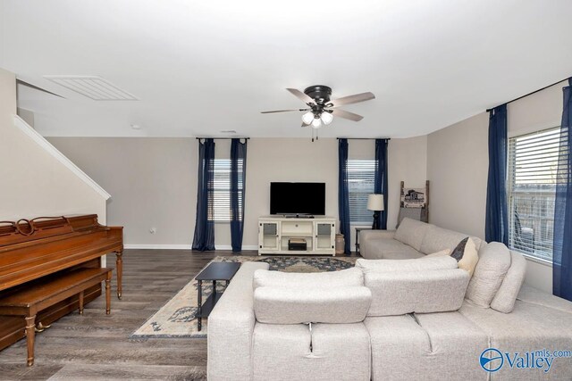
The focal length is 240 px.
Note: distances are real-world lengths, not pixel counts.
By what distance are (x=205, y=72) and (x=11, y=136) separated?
2.03m

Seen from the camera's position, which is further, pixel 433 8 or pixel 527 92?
pixel 527 92

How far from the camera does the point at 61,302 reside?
271 cm

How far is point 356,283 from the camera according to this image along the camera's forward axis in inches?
67.7

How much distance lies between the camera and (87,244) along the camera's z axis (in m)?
2.64

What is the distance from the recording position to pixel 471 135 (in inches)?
156

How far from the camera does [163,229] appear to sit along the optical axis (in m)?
5.72

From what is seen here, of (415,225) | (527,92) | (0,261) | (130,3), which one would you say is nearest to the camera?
(130,3)

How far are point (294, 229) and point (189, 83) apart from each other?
3.63 meters

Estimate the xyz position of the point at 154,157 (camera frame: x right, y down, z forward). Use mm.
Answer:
(-3076, -772, 5707)

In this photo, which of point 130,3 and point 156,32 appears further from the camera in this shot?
point 156,32

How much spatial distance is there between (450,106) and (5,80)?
5.23 m

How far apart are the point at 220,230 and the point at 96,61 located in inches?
161

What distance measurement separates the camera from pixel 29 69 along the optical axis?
95.2 inches

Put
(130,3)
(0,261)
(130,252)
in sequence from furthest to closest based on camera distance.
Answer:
1. (130,252)
2. (0,261)
3. (130,3)

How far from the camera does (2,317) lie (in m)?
2.22

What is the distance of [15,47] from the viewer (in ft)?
6.74

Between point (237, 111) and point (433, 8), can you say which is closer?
point (433, 8)

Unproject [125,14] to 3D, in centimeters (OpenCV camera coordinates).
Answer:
(-107, -117, 163)

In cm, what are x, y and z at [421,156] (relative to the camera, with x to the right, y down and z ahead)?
(306, -77, 552)

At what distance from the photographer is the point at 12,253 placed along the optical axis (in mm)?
1903

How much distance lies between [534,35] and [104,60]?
3.52 m

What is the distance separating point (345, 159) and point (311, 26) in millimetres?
4027
